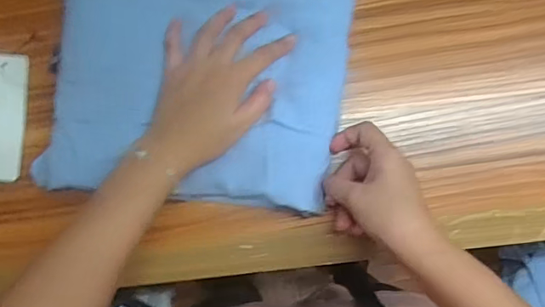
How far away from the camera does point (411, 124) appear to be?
1.500ft

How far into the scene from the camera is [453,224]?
0.448m

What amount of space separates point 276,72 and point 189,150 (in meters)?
0.109

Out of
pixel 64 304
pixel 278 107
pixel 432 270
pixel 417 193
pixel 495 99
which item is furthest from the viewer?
pixel 495 99

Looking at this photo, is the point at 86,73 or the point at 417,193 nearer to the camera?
the point at 417,193

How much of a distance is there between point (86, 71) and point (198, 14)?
0.115 m

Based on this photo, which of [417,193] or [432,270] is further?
[417,193]

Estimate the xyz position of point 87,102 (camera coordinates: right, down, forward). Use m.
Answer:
(-0.170, -0.047, 0.431)

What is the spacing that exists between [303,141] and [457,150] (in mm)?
150

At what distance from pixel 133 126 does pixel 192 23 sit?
0.109 metres

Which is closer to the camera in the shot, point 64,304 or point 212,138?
point 64,304

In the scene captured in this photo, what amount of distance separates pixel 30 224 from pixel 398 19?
1.455 ft

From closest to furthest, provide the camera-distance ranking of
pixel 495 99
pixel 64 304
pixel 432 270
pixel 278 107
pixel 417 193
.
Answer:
pixel 64 304 → pixel 432 270 → pixel 417 193 → pixel 278 107 → pixel 495 99

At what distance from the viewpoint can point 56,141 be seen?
423 mm

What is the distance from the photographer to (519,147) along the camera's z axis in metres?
0.461

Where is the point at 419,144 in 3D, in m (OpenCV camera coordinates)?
(0.134, -0.008, 0.459)

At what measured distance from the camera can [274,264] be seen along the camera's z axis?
44.8 centimetres

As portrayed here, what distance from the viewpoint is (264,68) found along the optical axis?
1.400 ft

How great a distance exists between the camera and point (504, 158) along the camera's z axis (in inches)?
18.14

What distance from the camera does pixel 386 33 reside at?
19.15 inches

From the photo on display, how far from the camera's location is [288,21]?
0.439 meters

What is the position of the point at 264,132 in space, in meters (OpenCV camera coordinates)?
(-0.008, -0.018, 0.412)

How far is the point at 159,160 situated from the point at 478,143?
0.293 m
